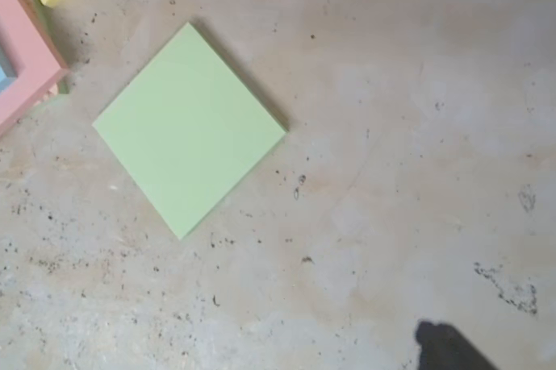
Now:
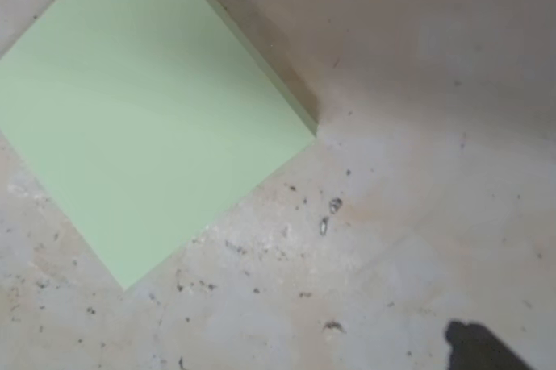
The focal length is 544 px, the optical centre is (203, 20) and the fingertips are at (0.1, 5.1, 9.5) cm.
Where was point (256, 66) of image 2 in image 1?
[253, 97]
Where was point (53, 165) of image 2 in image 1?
[139, 163]
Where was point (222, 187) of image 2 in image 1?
[234, 167]
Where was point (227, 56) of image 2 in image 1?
[236, 92]
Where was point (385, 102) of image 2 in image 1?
[324, 116]
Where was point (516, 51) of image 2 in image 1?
[388, 82]
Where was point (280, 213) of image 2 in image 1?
[271, 188]
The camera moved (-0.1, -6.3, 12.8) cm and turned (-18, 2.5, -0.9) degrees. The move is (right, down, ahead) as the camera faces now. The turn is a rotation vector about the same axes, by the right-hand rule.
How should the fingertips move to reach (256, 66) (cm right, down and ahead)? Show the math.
Match in image 1: (253, 97)
Lens distortion: small
With the camera's turn undone = (253, 97) rotated by (18, -2.5, 0.9) degrees = (229, -75)
Parallax in y = -75 − 66 = -141 px
Pixels from centre = -75 − 20 = -95 px
Depth = (focal length × move down − pixels from centre × move ahead) / parallax = (544 × (-6.3) − (-95) × 12.8) / (-141) = (-3427.2 − (-1216)) / (-141) = -2211.2 / (-141) = 15.7 cm
Right of the camera = (x − centre x) × depth / focal length = (256 − 203) × 15.7 / 544 = 1.5 cm
Down from the camera = (y − centre y) × depth / focal length = (66 − 20) × 15.7 / 544 = 1.3 cm
From the fingertips = (right, down, depth) − fingertips = (1.5, 1.3, 15.7) − (0.1, 5.1, 9.5) = (1.4, -3.8, 6.2) cm
Between the fingers? no
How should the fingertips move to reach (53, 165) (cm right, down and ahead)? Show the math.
Match in image 1: (139, 163)
Lens distortion: small
With the camera's turn undone = (139, 163) rotated by (18, -2.5, 0.9) degrees = (116, -12)
Parallax in y = -12 − 165 = -177 px
Pixels from centre = -12 − 20 = -32 px
Depth = (focal length × move down − pixels from centre × move ahead) / parallax = (544 × (-6.3) − (-32) × 12.8) / (-177) = (-3427.2 − (-409.6)) / (-177) = -3017.6 / (-177) = 17.0 cm
Right of the camera ≈ -4.7 cm
Down from the camera ≈ 4.3 cm
From the fingertips = (right, down, depth) − fingertips = (-4.7, 4.3, 17.0) − (0.1, 5.1, 9.5) = (-4.8, -0.8, 7.5) cm
Between the fingers? no
